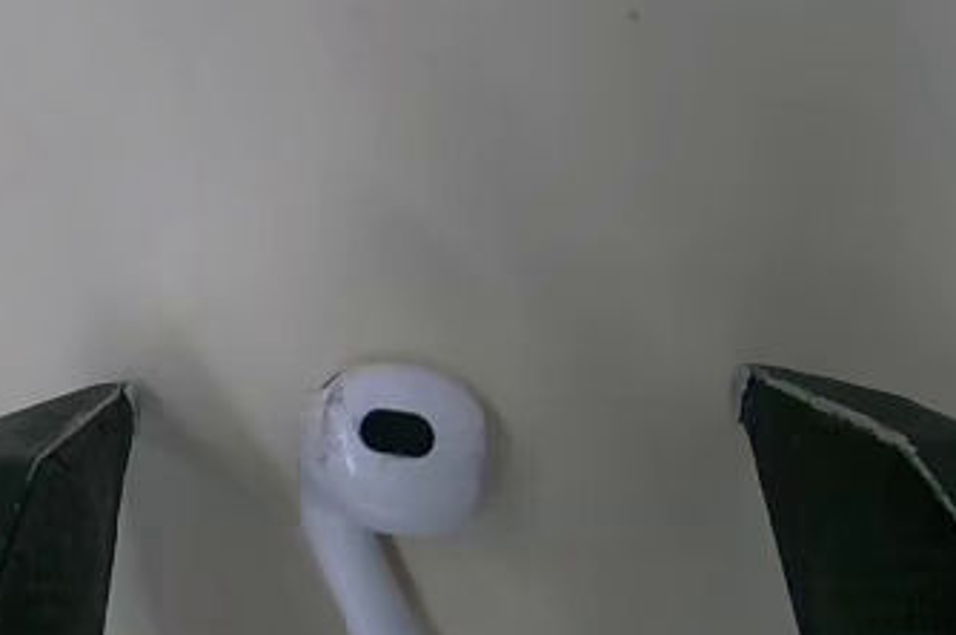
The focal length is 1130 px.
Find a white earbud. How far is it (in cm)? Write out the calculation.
Pixel: (393, 433)
Opposite edges: (304, 524), (462, 524)
Apparent span = 462 - 304 = 158 px
Real span: about 1.4 cm
Distance = focal length * real span / apparent span = 1130 * 1.4 / 158 = 10.0 cm
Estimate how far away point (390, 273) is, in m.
0.10
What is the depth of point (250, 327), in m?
0.10
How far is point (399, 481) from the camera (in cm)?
9.9
